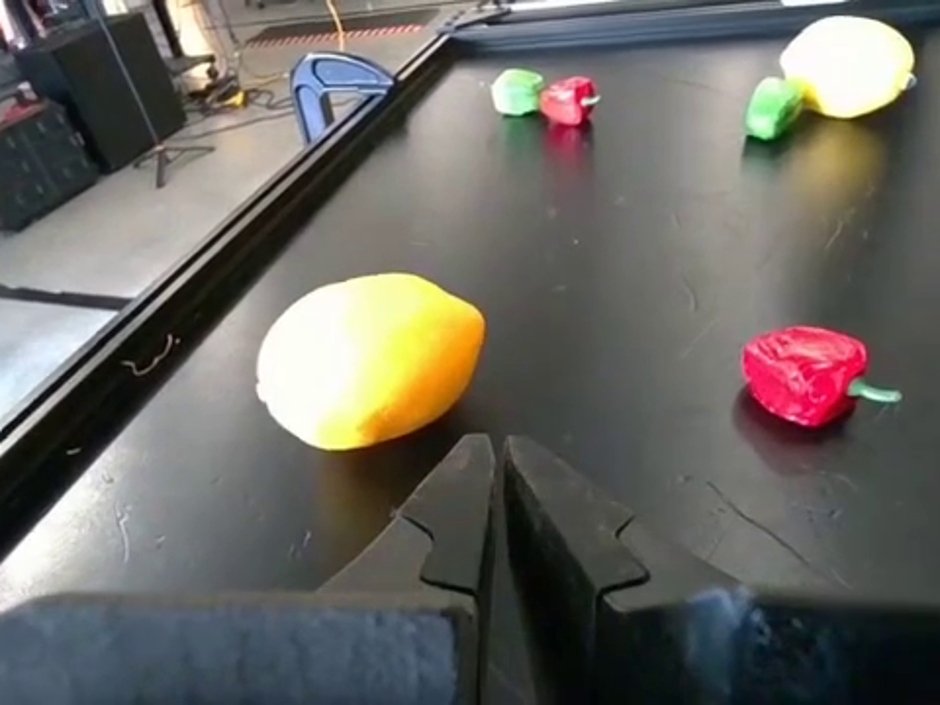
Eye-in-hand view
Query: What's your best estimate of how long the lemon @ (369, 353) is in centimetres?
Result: 8.1
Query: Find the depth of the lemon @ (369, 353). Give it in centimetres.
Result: 20.2
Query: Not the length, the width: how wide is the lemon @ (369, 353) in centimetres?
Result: 5.5
